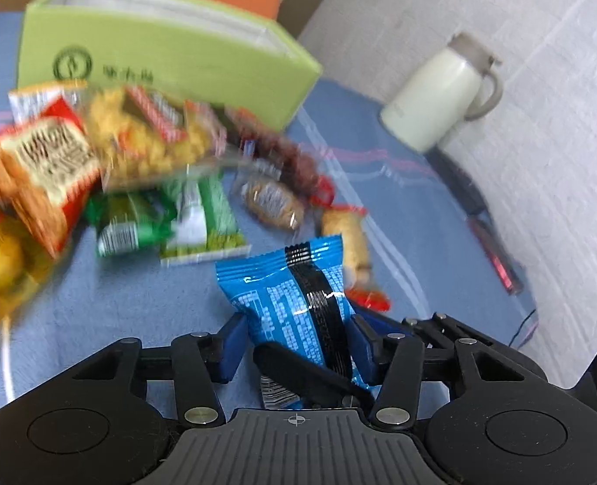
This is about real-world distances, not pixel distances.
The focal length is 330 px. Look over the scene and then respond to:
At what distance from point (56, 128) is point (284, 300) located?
0.16m

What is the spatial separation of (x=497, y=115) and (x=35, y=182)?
71.3 centimetres

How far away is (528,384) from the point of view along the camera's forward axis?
60mm

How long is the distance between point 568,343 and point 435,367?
57.5cm

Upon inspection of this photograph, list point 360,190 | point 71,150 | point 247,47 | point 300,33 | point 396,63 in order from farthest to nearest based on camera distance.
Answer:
point 300,33 > point 396,63 > point 360,190 > point 247,47 > point 71,150

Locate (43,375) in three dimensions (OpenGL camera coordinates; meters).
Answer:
(-0.118, -0.061, -0.106)

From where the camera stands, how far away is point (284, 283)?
150 mm

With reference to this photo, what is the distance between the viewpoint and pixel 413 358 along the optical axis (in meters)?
0.08

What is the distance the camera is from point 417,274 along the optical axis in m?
0.32

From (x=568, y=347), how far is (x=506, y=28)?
661 millimetres

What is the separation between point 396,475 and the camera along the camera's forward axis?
4.4 cm

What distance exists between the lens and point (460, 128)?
1.988 feet

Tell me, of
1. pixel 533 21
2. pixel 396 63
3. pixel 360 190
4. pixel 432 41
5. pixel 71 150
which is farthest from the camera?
pixel 396 63

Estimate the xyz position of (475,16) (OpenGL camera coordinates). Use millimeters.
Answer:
(408, 524, -532)

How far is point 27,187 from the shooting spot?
11.3 centimetres

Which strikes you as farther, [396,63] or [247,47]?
[396,63]

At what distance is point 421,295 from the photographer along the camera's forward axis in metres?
0.30

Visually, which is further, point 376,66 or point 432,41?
point 376,66

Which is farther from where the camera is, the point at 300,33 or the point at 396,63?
the point at 300,33

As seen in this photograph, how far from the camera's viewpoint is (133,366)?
7.4 centimetres

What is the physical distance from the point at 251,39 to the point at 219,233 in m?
0.32

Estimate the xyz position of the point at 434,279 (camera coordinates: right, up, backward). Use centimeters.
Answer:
(14.9, -4.0, -33.3)

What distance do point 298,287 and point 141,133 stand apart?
12.2cm
